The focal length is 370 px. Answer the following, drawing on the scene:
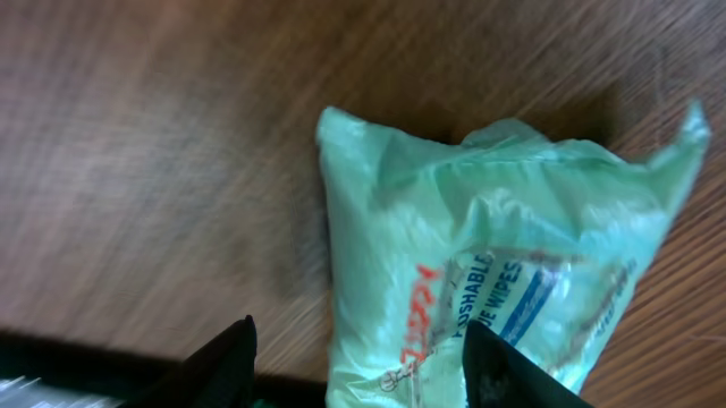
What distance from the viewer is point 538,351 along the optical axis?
0.093m

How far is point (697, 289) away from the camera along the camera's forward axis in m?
0.125

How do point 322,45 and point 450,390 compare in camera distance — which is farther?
point 450,390

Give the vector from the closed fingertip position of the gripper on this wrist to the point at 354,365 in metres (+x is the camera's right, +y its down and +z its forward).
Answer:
(-0.001, 0.010, 0.007)

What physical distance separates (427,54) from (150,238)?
8.5 centimetres

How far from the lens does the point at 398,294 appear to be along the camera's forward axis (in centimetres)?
8.3

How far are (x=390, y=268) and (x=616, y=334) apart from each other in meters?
0.109

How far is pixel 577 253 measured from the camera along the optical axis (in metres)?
0.076

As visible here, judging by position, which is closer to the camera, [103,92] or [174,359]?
[103,92]

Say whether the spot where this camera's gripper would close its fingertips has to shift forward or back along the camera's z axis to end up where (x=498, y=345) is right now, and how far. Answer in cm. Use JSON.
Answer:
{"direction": "back", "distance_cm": 1.8}

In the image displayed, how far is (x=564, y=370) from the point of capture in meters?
0.096

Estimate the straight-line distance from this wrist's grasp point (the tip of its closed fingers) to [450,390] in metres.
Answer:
0.033

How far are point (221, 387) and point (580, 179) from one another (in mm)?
85

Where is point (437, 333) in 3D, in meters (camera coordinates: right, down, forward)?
(0.019, 0.033, 0.091)

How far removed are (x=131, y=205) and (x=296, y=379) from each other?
0.084 metres

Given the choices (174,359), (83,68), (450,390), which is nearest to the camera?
(83,68)

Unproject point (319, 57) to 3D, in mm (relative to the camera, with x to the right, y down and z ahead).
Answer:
(-9, -31, 78)

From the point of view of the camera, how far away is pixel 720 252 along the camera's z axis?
11.7cm

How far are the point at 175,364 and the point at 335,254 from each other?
0.080m

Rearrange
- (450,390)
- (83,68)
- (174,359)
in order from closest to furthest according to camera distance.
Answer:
(83,68) → (450,390) → (174,359)

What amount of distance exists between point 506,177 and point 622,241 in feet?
0.093

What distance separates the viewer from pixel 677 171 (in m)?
0.078

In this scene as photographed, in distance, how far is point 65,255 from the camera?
3.94 inches

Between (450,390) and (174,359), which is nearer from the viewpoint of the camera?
(450,390)

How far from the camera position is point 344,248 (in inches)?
3.35

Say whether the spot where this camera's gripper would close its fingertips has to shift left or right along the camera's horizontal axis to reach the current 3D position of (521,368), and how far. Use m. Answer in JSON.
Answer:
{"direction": "right", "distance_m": 0.030}

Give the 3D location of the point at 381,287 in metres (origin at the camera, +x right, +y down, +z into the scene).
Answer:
(0.005, 0.019, 0.083)
